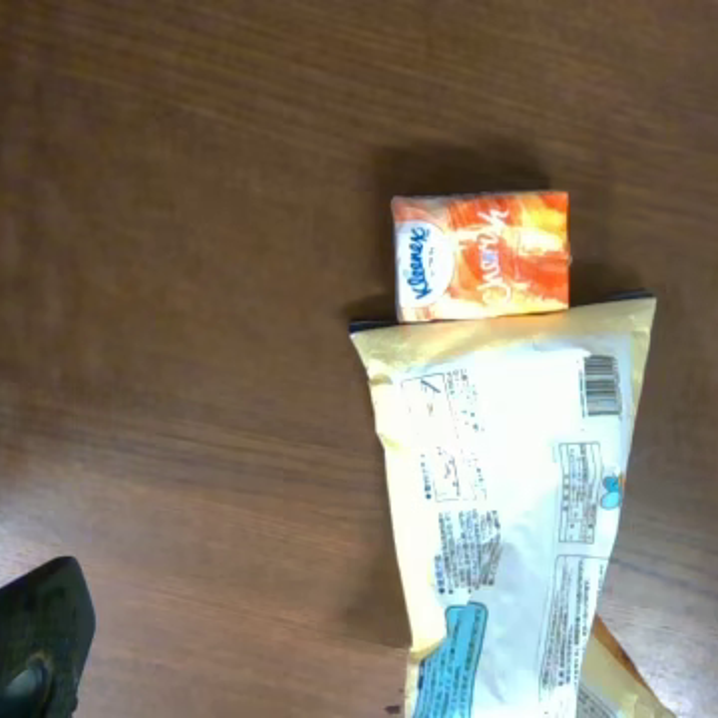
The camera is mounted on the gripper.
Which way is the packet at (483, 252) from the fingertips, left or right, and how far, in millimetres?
For the packet at (483, 252): 30 millimetres to the right.
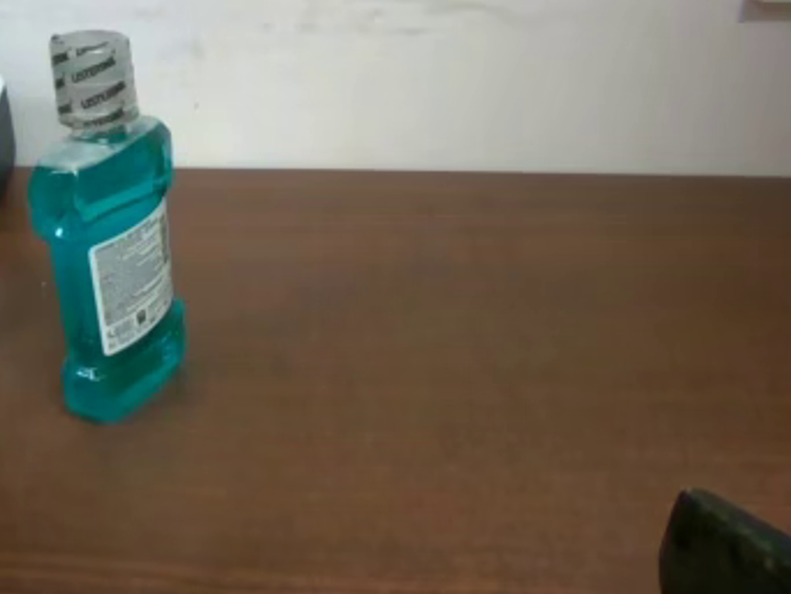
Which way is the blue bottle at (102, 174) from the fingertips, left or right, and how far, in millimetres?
For the blue bottle at (102, 174): 78 millimetres to the left.
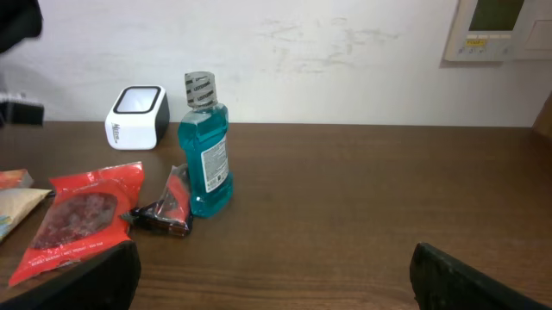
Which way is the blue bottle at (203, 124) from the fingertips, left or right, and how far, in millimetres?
For the blue bottle at (203, 124): 76 millimetres to the left.
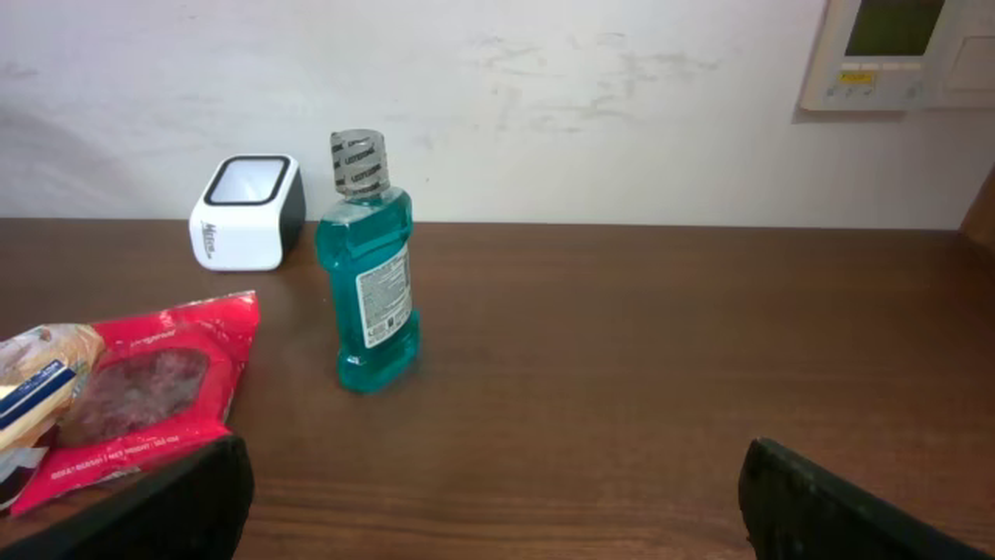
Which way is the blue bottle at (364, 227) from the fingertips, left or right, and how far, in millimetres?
For the blue bottle at (364, 227): 78 millimetres to the left.
